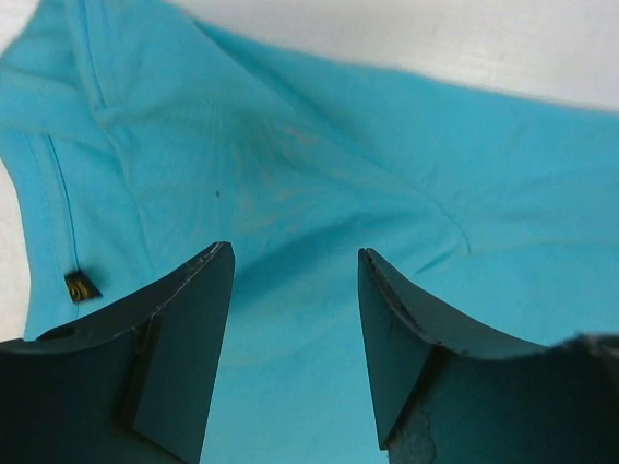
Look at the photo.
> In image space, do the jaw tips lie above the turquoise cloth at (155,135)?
No.
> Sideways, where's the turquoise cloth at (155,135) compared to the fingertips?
The arm's lateral step to align the jaws with the turquoise cloth is 6.6 cm to the left.
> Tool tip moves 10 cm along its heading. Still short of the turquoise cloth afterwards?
No.
